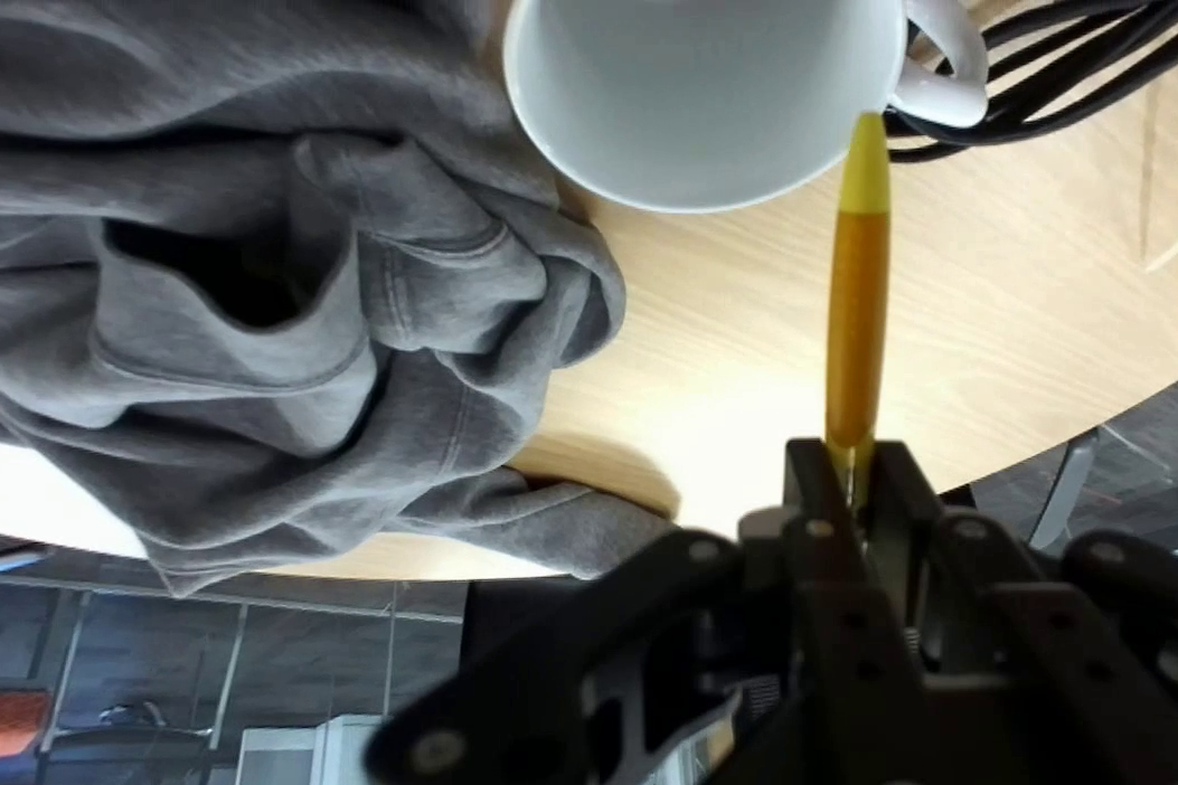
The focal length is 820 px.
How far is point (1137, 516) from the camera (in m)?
3.486
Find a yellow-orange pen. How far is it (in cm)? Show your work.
Pixel: (859, 314)
Edges: (828, 311), (886, 314)
Span in the image = √((886 - 828)² + (314 - 311)²) = 58 px
Real span ≈ 1.1 cm
Depth = focal length · real span / span in the image = 820 · 1.1 / 58 = 15.6 cm
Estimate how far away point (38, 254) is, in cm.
28.2
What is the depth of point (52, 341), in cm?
29.4
